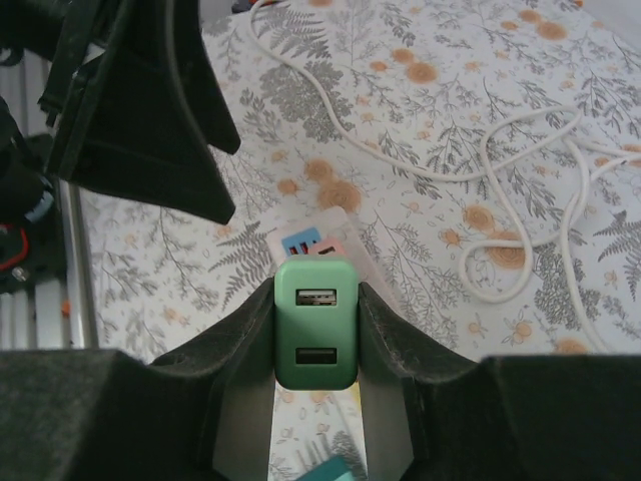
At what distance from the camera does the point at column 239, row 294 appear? ~36.5cm
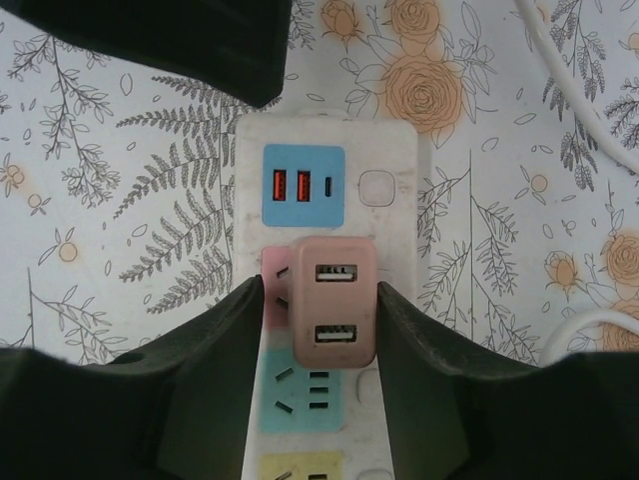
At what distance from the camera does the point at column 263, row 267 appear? ~16.0cm
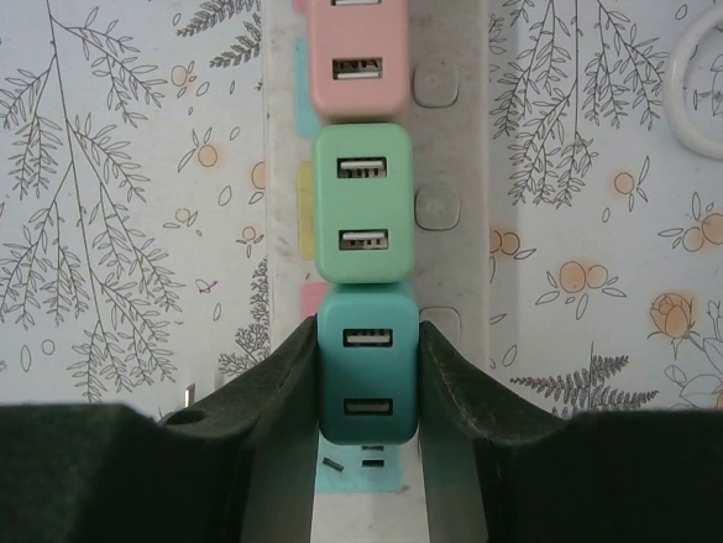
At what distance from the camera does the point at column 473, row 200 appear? ~16.6cm
